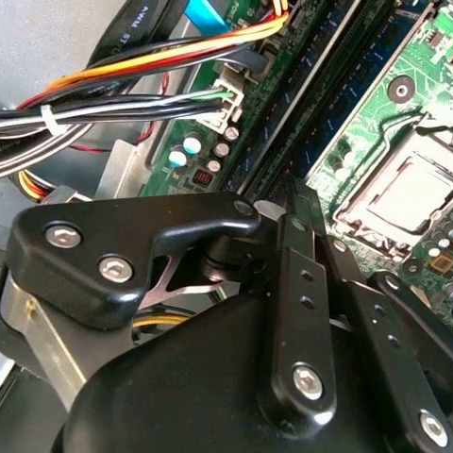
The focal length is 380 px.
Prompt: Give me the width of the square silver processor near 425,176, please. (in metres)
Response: 0.064 metres

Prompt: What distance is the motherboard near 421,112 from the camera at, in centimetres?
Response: 16.8 centimetres

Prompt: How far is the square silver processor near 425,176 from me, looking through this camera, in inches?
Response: 7.1 inches

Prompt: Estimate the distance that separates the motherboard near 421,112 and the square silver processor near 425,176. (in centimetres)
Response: 3.1 centimetres

